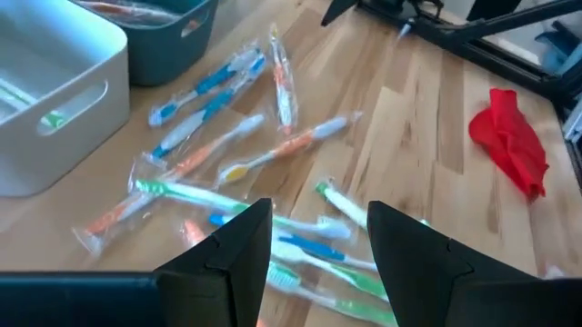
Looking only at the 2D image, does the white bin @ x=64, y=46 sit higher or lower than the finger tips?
higher
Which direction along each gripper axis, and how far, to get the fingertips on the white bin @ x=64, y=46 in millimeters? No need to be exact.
left by 217 millimetres / up by 67 millimetres / forward by 187 millimetres
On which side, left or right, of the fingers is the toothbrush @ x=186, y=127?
left
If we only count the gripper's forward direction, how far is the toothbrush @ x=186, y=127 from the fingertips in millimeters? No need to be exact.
191 millimetres
